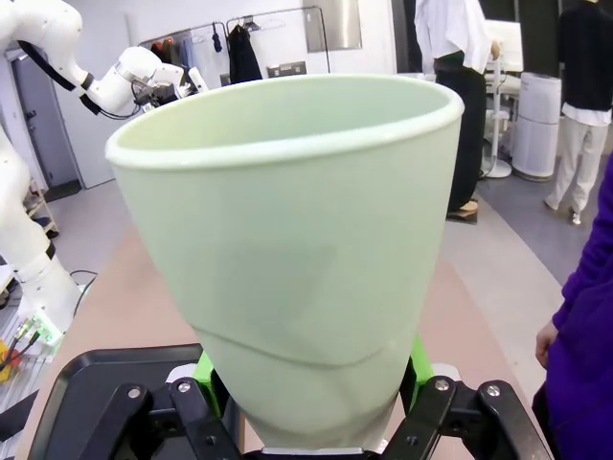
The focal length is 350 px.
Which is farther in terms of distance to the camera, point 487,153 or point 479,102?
point 487,153

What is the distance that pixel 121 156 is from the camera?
56mm

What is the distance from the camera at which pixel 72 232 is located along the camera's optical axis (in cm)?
273.0

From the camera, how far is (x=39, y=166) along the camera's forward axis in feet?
11.462

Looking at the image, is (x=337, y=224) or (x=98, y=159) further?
(x=98, y=159)

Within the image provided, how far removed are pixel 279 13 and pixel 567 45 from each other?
9.144ft

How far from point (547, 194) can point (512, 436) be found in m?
2.818

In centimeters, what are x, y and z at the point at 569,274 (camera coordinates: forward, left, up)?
(152.6, -140.3, -19.2)

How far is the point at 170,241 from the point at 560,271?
2.049 m

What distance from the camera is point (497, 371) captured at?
0.312 meters

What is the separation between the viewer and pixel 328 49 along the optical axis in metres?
3.399

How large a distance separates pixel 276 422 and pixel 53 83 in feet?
14.762

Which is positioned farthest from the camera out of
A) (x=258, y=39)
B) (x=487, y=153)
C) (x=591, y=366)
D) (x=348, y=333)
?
(x=258, y=39)

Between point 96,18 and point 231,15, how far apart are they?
5.061 feet

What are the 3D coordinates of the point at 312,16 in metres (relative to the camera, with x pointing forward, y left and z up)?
(3.172, -0.009, 2.356)

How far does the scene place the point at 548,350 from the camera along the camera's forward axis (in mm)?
496

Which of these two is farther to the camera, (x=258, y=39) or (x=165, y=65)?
(x=258, y=39)

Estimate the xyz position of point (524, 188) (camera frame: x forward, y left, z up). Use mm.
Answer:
(2338, -1650, 395)

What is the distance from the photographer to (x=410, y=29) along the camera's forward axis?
3343 millimetres

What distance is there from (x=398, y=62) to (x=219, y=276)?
4.185m

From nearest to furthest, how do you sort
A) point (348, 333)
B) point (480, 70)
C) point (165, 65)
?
point (348, 333) → point (165, 65) → point (480, 70)

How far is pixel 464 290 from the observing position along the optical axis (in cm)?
42.0

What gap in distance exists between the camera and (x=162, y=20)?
116.66 inches
